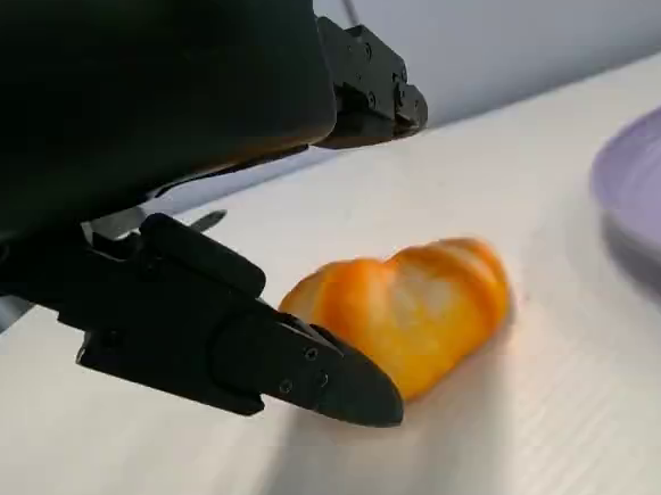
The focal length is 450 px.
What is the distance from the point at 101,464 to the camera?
23.4cm

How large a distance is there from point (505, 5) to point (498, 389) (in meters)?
0.34

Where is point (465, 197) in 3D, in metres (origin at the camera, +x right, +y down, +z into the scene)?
(0.091, -0.034, 0.299)

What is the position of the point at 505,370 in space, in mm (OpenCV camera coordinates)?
(70, 49, 177)

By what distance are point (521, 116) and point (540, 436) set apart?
0.30 meters

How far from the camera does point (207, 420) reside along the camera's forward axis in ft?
0.75

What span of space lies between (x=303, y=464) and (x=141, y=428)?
114 millimetres

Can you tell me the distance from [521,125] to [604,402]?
26.8cm

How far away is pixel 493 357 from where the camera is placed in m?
0.18

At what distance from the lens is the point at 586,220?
0.750 ft

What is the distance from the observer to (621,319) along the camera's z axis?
173mm

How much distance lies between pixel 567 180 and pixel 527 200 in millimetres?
28

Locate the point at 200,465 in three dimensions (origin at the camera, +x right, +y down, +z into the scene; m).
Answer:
(-0.059, 0.100, 0.204)

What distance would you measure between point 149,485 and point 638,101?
38.6 cm

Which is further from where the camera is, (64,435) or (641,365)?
(64,435)

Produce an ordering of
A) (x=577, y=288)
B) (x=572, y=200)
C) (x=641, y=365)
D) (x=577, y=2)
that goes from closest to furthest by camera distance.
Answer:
(x=641, y=365), (x=577, y=288), (x=572, y=200), (x=577, y=2)

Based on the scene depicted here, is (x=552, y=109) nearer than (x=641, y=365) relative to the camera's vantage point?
No

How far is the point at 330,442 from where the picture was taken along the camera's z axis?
0.607ft

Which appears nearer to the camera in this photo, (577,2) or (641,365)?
(641,365)

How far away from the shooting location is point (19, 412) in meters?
0.32

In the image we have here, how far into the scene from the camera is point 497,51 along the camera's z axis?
1.286 feet

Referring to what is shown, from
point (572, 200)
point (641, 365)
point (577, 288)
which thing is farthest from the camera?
point (572, 200)

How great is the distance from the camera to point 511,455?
0.482 feet
